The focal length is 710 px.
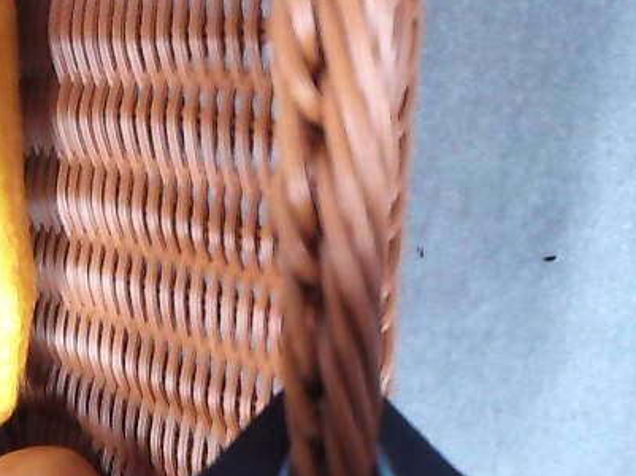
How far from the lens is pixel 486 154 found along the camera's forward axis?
30.0 cm

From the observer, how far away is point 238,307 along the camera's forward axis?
0.592 feet

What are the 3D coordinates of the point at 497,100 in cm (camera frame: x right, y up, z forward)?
(7.4, 5.7, 29.7)

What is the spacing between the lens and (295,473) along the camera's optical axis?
97 mm

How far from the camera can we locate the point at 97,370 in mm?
211

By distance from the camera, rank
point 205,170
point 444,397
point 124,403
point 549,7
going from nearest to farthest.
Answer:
point 205,170 → point 124,403 → point 549,7 → point 444,397

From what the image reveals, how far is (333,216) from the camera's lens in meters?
0.094

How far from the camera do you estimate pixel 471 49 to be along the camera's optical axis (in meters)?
0.296

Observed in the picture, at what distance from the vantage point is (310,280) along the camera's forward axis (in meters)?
0.097

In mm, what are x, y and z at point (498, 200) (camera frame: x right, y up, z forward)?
(77, 16, 301)

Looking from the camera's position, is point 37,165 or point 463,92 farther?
point 463,92

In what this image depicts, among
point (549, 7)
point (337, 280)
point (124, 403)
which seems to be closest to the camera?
point (337, 280)

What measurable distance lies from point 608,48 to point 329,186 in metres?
0.240

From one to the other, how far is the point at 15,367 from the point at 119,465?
42 mm

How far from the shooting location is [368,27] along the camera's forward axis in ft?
0.289

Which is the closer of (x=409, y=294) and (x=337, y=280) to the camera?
(x=337, y=280)

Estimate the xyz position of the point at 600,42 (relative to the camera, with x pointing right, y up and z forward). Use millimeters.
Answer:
(115, 80, 291)

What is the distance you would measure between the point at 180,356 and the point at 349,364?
10.6 cm

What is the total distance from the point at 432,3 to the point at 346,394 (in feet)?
0.767

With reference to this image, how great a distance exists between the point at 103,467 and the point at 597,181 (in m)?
0.219

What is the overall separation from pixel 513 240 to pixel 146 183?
0.171 meters

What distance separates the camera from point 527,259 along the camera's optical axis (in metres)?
0.303

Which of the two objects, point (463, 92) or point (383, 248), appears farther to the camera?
point (463, 92)
